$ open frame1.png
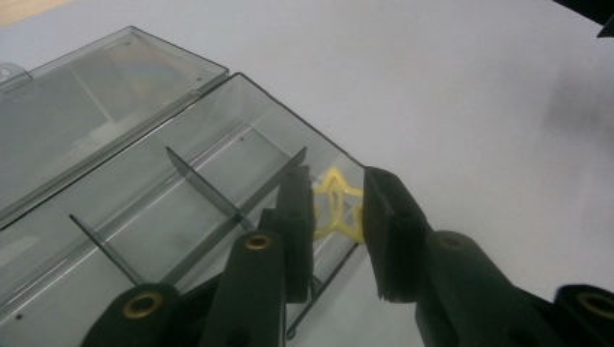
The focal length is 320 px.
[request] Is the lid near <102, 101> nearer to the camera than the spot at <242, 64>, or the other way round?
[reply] The lid near <102, 101>.
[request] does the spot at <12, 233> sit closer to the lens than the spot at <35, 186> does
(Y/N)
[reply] Y.
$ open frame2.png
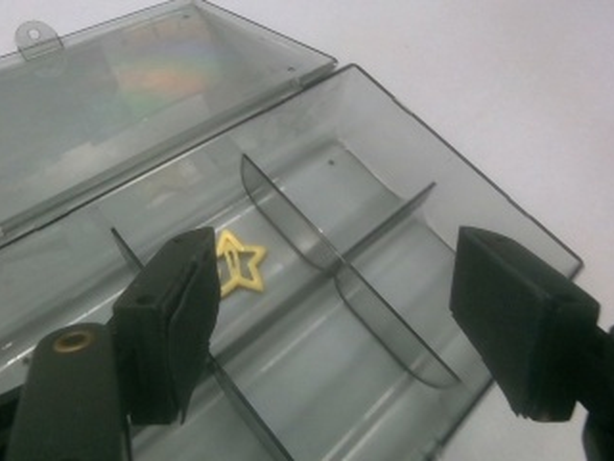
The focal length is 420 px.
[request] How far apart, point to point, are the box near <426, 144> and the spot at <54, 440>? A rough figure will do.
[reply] About 6 inches.
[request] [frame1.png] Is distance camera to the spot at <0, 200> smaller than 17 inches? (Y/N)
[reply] Y.
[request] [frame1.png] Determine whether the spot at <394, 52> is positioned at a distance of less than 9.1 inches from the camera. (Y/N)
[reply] N.
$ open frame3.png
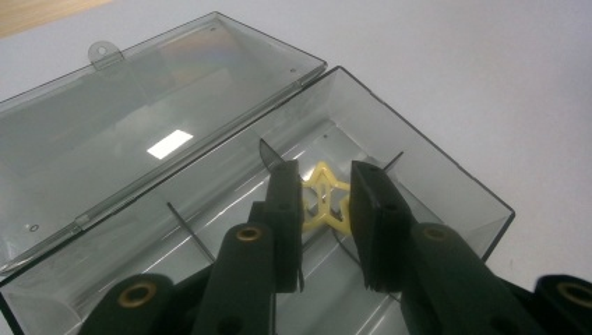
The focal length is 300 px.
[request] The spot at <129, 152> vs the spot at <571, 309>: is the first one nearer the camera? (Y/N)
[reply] N.
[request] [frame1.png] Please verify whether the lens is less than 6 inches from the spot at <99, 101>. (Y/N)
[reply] N.
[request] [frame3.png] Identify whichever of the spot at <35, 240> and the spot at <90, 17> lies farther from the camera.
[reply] The spot at <90, 17>.
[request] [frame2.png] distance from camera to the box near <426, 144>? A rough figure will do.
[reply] About 7 inches.
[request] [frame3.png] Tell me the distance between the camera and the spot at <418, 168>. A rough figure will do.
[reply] About 7 inches.
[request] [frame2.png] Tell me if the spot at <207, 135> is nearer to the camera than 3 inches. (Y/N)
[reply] N.
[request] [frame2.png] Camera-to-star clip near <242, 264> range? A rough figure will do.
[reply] About 7 inches.
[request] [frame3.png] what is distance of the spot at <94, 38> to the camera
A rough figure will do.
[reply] About 8 inches.
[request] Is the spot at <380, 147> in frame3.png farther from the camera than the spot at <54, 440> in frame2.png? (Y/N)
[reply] Y.
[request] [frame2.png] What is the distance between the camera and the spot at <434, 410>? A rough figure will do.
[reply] About 6 inches.
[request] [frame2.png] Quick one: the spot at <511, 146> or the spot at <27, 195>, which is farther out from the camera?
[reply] The spot at <511, 146>.
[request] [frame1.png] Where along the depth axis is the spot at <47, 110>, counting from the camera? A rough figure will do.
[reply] About 8 inches.
